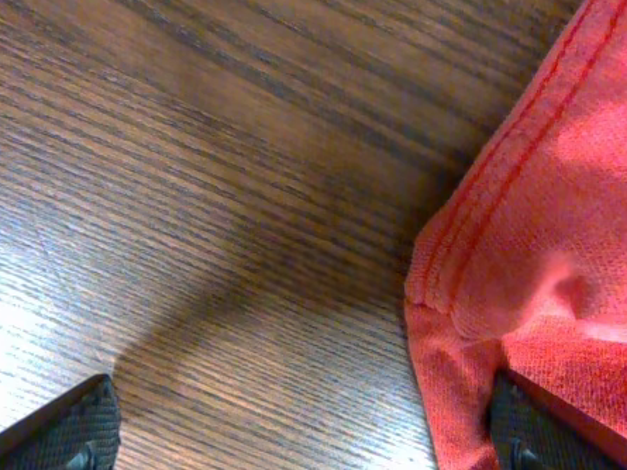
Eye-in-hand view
Measured from the camera, the stitched hem located at column 498, row 163 is 0.088 m away.
The distance from the camera to the spot at pixel column 530, row 308 is 0.087 m.
Seen from the camera, the spot at pixel column 622, row 18 lies at a depth of 0.084 m.
